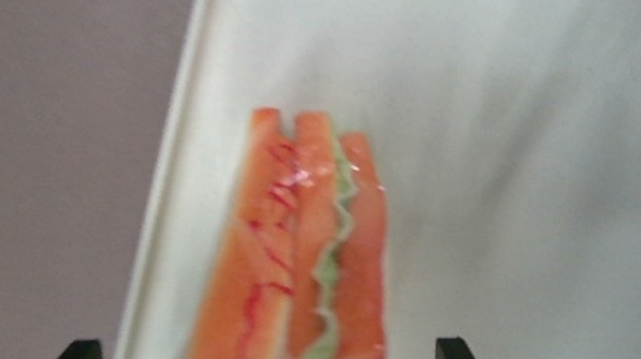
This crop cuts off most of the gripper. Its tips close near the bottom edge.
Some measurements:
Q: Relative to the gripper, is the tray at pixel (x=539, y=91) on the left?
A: No
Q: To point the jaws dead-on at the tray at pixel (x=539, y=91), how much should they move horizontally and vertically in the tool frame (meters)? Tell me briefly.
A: You'd move 0.095m to the right and 0.068m up.
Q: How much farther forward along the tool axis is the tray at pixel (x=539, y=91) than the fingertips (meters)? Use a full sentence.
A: In the gripper's forward direction, the gap from the tips to the tray at pixel (x=539, y=91) measures 0.067m.
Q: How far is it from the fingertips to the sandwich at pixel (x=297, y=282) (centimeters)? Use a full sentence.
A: The straight-line distance between the gripper tips and the sandwich at pixel (x=297, y=282) is 2.1cm.
